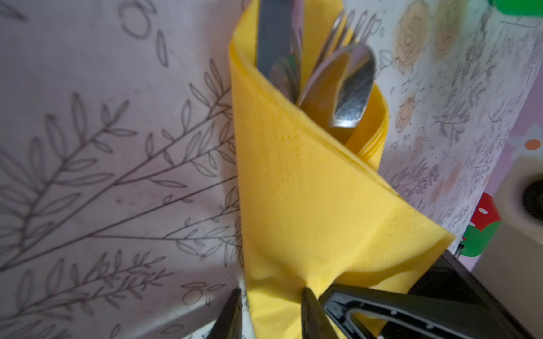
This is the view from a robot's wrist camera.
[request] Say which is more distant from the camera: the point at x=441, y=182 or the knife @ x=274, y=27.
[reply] point at x=441, y=182
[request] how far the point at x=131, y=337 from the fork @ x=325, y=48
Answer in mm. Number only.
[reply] 117
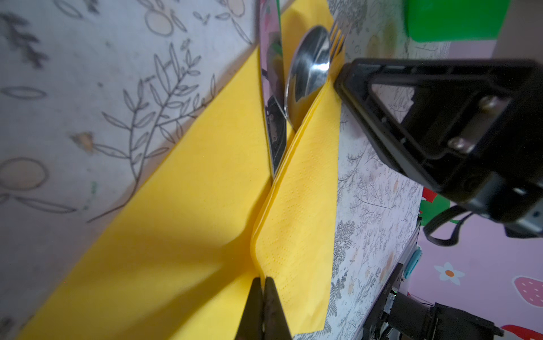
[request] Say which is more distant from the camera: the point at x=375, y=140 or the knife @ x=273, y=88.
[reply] point at x=375, y=140
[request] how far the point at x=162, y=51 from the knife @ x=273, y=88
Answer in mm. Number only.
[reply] 49
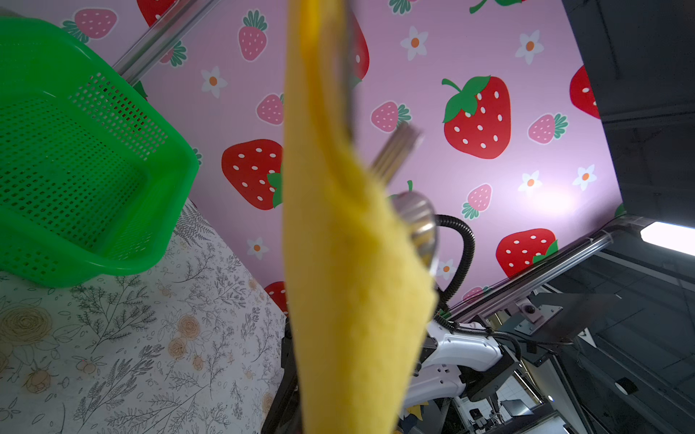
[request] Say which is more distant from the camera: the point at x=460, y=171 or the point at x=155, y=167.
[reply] point at x=460, y=171
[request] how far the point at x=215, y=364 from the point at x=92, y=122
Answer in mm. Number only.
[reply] 459
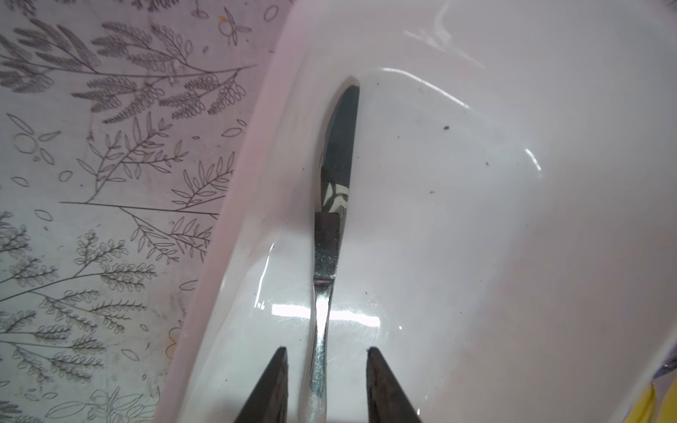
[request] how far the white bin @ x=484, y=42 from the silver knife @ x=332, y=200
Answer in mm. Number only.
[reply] 103
